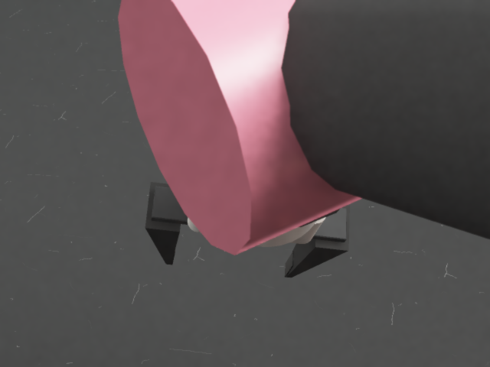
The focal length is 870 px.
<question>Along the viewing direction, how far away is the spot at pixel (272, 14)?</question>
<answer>29 cm</answer>
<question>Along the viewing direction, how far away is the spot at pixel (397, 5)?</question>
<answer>24 cm</answer>
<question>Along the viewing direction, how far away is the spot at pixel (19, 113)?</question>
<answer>103 cm</answer>
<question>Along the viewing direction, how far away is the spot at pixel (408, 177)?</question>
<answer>24 cm</answer>
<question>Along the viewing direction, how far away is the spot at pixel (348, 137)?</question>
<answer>25 cm</answer>
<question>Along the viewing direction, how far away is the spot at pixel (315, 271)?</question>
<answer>76 cm</answer>
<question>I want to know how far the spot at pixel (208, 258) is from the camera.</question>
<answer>79 cm</answer>
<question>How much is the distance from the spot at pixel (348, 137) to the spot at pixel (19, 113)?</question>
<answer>84 cm</answer>
